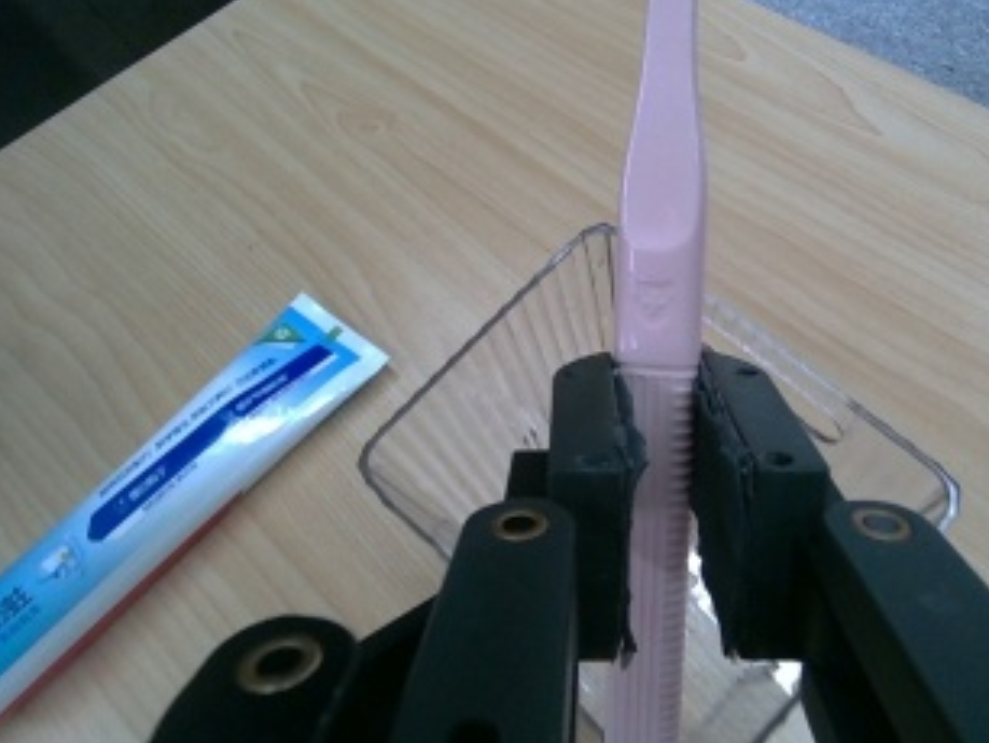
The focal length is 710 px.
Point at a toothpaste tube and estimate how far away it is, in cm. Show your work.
Location: (53, 599)
Edge pixels: (93, 496), (161, 569)
Apparent size = √((161 - 93)² + (569 - 496)²) = 100 px
True size ≈ 3.6 cm
Depth = focal length · true size / apparent size = 710 · 3.6 / 100 = 25.6 cm
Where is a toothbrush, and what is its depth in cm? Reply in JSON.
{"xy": [657, 266], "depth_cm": 9.2}
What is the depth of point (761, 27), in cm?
38.5
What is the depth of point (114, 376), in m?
0.32
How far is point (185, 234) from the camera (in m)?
0.35
